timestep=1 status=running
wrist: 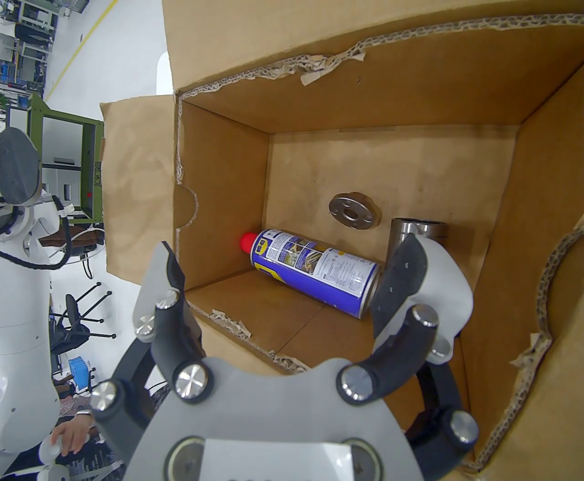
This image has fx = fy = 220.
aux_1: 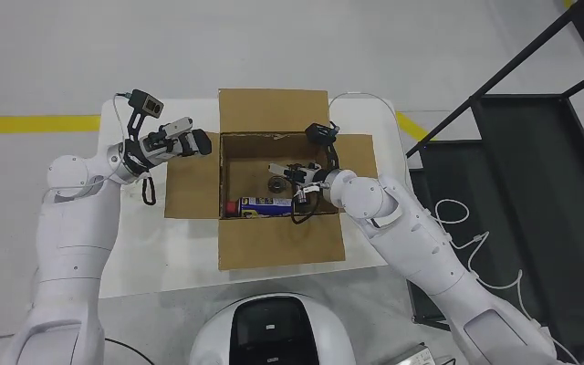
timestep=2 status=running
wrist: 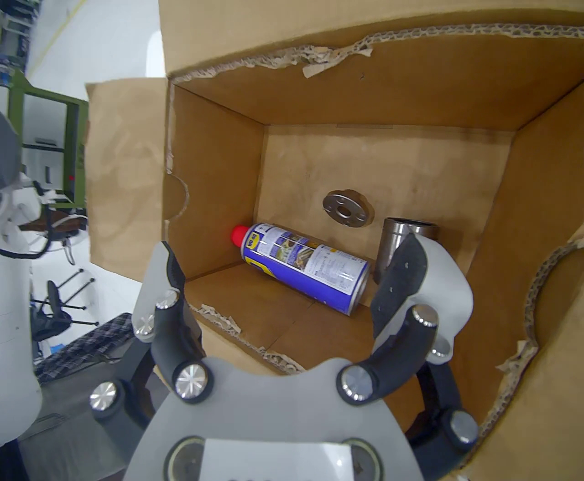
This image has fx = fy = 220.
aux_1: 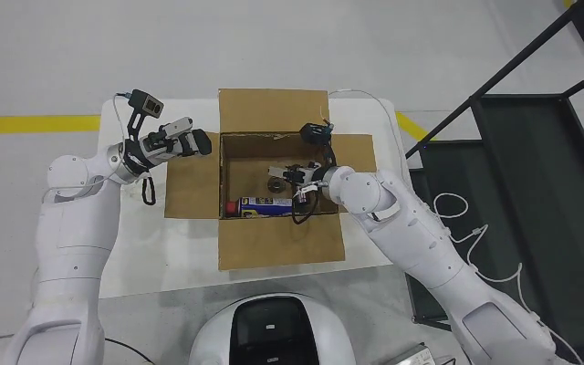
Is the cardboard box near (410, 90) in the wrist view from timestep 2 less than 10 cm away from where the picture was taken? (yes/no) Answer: no
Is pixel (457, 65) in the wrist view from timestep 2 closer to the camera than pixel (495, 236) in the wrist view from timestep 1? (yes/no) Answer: yes
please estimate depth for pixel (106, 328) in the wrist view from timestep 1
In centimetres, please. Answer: 259.6
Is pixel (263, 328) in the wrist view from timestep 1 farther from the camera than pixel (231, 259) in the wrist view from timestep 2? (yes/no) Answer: no
